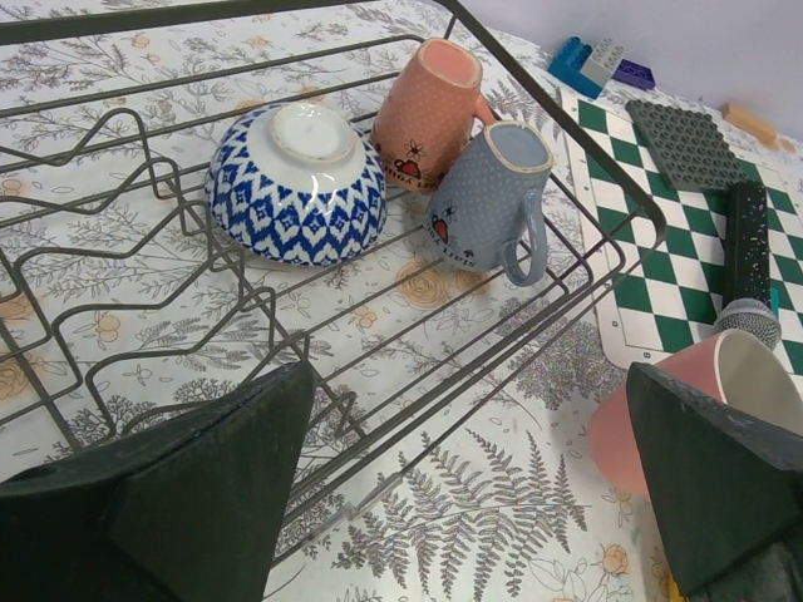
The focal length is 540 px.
### Would the grey mug seen at (488, 195) need a longer hook than the dark cylinder seen at (748, 238) to pull it in to the camera?
no

### In a photo editor, should I drag the dark cylinder seen at (748, 238) right or left to bring it horizontally closer to the pink mug seen at (430, 113)?
left

### From the camera's view, the space between the pink mug seen at (430, 113) and the dark cylinder seen at (748, 238) lies on which side of the pink mug seen at (430, 113), right or left?
right

